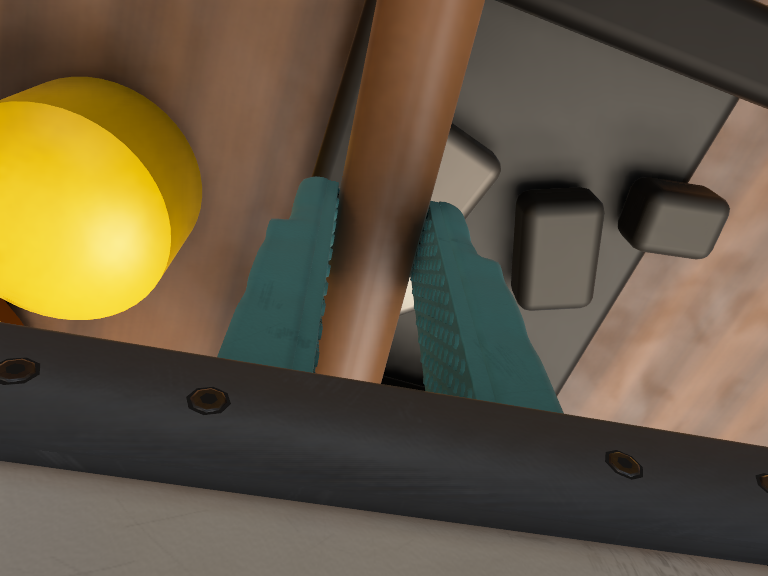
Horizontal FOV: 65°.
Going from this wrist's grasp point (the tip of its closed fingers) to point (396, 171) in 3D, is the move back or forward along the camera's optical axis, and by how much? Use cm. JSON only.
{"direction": "back", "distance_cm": 3.0}

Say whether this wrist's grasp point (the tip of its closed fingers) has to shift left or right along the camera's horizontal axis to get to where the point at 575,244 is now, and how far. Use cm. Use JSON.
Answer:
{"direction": "right", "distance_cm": 8.2}

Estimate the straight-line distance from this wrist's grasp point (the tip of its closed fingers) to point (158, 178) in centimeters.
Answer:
9.7

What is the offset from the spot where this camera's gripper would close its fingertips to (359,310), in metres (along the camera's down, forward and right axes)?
(0.025, -0.010, -0.005)

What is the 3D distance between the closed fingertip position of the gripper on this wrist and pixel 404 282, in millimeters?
21

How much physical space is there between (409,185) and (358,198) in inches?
0.56

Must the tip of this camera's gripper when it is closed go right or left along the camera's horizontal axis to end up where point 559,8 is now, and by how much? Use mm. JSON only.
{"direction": "right", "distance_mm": 55}

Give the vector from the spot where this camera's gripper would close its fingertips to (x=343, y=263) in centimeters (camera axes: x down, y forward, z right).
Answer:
(1.2, -1.4, -0.9)

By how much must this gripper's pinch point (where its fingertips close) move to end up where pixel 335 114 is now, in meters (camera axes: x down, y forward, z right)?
(-0.053, 0.064, -0.018)

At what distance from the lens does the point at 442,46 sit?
14.2 centimetres

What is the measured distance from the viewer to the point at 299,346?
10.0cm

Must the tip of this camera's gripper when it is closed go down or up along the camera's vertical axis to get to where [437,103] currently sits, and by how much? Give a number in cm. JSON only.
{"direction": "up", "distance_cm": 2.7}

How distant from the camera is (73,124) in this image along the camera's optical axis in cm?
21.1

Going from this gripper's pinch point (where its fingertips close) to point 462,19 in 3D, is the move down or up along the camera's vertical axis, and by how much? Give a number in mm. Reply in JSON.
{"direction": "up", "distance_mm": 44}

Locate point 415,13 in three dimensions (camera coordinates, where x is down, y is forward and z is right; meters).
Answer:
(-0.063, 0.138, 0.007)

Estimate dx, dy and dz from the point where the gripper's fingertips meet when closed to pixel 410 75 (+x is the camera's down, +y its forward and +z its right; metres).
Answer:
(-0.032, -0.040, 0.009)

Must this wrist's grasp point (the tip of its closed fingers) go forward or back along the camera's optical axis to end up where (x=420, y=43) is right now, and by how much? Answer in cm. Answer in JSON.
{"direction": "back", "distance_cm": 4.4}

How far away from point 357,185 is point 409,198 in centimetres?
1.4

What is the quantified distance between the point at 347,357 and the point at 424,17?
97 mm

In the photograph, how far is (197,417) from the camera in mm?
65
